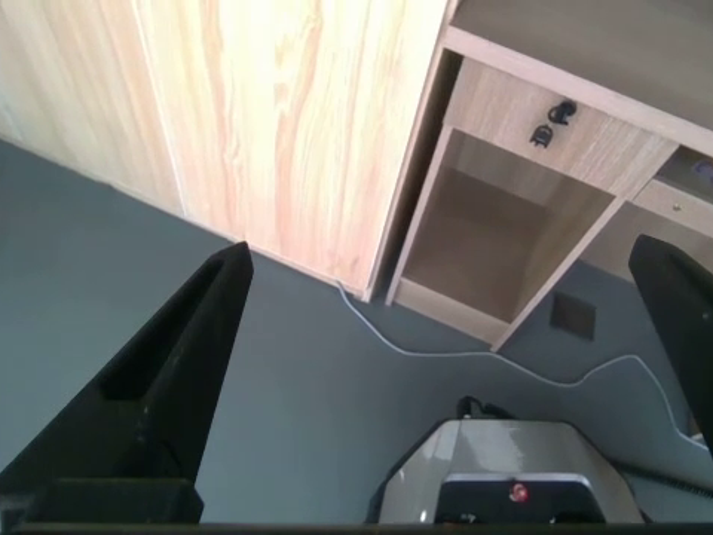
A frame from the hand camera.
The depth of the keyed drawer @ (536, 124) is 66 centimetres.
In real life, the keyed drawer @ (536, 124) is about 29 centimetres long.
